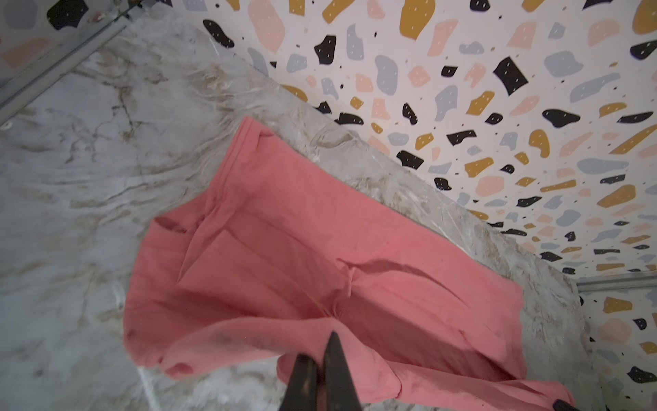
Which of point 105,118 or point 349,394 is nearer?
point 349,394

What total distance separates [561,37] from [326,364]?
0.422m

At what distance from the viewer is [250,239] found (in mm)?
285

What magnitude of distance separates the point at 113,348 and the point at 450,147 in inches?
21.15

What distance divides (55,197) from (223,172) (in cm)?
15.0

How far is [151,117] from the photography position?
0.281m

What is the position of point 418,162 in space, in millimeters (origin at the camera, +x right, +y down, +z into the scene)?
(197, -104, 483)

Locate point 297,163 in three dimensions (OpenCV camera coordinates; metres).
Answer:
(-0.041, -0.073, 0.352)

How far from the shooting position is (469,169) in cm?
46.5

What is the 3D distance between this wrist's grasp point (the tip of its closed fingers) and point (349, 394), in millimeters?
33

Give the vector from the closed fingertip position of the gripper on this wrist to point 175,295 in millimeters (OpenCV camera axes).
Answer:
(-148, 24, 137)

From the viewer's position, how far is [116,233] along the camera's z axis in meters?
0.232

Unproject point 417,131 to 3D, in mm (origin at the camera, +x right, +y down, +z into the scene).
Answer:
(173, -145, 425)

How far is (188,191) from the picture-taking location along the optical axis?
0.895ft

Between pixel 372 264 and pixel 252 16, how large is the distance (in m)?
0.389

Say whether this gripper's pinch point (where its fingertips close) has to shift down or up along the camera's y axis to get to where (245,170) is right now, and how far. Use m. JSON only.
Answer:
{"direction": "up", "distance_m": 0.106}

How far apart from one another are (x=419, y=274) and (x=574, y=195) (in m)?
0.356

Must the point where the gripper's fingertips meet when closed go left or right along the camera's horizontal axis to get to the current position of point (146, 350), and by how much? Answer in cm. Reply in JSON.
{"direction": "left", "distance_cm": 15.9}

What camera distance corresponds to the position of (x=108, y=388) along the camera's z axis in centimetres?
19.6

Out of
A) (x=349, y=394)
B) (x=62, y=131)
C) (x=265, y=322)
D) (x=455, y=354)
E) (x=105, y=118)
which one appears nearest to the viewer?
(x=349, y=394)

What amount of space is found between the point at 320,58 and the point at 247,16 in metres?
0.116

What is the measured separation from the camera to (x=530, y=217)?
0.526 m

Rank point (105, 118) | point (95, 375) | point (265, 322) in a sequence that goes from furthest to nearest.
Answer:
point (105, 118) → point (95, 375) → point (265, 322)

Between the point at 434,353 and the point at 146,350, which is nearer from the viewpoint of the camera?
the point at 146,350

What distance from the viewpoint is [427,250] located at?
420mm

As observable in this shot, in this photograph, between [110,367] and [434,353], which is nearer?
[110,367]

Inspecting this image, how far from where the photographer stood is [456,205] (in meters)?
0.509
